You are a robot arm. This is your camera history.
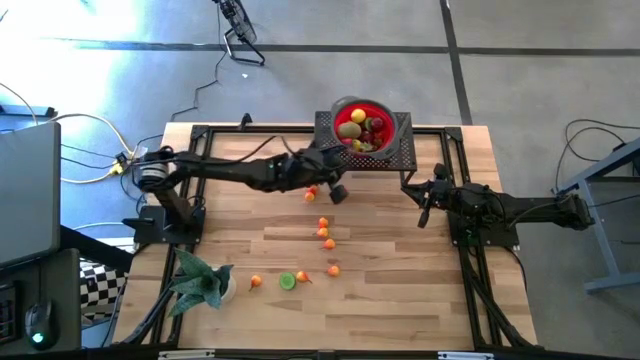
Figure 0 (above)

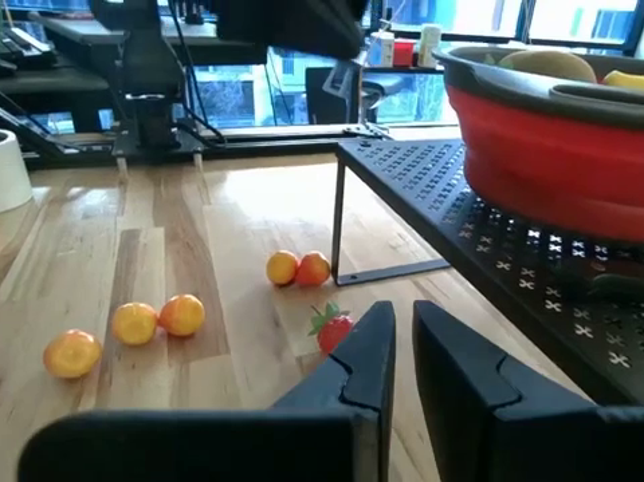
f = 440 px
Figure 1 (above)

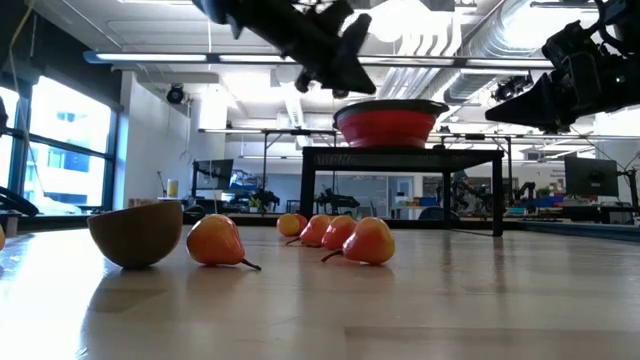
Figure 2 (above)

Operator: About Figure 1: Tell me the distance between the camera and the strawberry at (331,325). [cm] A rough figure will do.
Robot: 32 cm
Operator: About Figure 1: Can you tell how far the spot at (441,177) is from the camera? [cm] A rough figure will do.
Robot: 29 cm
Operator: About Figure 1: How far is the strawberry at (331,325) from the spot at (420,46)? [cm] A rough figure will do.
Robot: 237 cm
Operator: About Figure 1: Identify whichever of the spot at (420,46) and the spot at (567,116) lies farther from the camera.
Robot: the spot at (420,46)
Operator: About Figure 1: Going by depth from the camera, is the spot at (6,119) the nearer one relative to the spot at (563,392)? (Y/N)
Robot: N
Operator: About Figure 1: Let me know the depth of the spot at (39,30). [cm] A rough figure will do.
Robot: 135 cm
